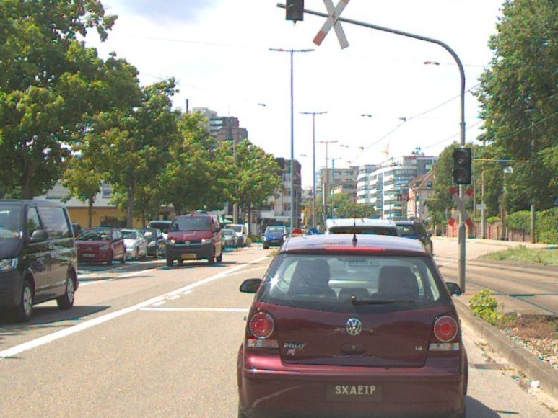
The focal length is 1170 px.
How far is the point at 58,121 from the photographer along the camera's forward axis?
42823 mm

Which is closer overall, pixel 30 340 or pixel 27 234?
pixel 30 340

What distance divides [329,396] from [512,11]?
63.7 meters

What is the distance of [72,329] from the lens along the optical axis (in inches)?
681

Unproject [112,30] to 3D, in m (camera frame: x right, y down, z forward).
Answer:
(-6.65, -6.87, 47.83)

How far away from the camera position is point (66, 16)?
2026 inches

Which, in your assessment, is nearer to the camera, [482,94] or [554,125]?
[554,125]

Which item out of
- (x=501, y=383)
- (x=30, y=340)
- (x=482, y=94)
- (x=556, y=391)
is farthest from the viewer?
(x=482, y=94)

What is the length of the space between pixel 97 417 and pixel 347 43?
16.7m

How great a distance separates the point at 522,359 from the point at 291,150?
47.3 m

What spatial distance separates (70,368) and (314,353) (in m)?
5.72

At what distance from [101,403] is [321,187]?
5337 cm

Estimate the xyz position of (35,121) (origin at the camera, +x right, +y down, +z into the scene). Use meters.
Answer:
(-9.12, -3.13, 44.77)

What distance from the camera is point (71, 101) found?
147ft

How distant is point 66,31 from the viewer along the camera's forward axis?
46.4 meters

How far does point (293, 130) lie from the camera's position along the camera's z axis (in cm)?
6048

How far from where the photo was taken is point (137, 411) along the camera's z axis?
9.79m

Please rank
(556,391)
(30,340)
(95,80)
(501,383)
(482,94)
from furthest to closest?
1. (482,94)
2. (95,80)
3. (30,340)
4. (501,383)
5. (556,391)

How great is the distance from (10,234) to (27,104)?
77.6ft

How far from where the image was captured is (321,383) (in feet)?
24.6

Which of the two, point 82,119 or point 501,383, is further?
point 82,119

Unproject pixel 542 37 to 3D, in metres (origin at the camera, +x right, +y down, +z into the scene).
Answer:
(14.92, -9.31, 65.16)

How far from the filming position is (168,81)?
68.0 m
